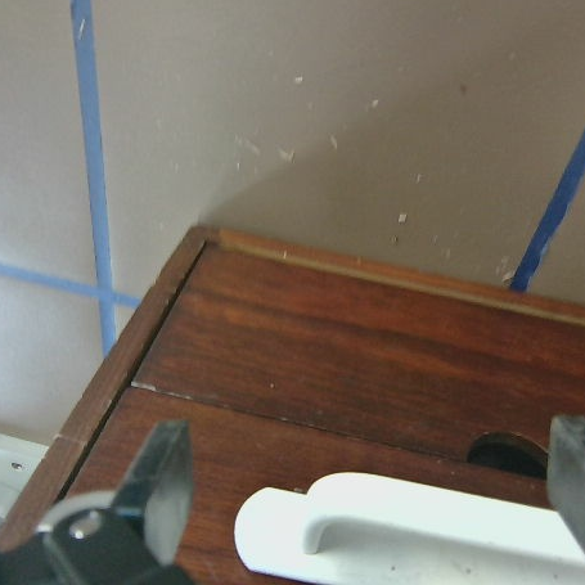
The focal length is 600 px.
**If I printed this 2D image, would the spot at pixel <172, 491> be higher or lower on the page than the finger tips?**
lower

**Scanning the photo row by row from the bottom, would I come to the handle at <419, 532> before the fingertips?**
yes

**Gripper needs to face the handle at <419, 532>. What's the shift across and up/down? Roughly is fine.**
right 2 centimeters, down 4 centimeters

